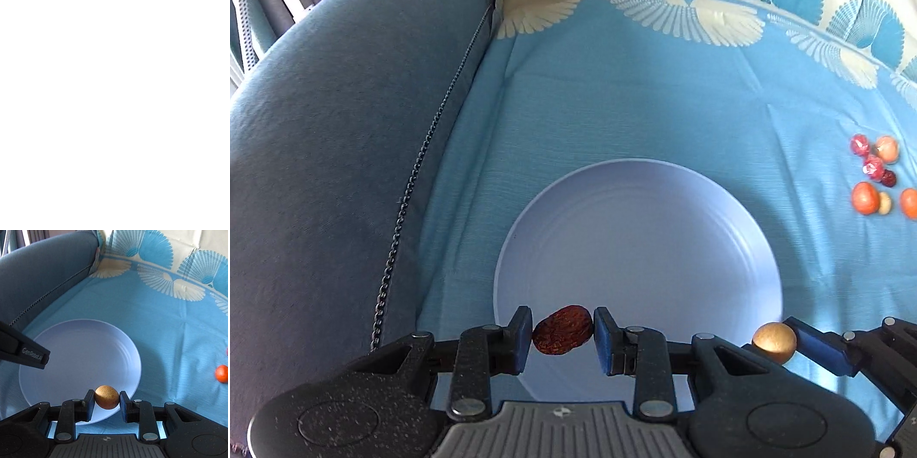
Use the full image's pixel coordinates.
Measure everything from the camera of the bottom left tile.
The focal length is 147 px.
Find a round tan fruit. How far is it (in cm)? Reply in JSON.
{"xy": [106, 399], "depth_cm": 13.1}
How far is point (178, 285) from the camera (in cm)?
43.5
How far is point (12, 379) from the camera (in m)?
0.221
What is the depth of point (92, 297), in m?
0.371
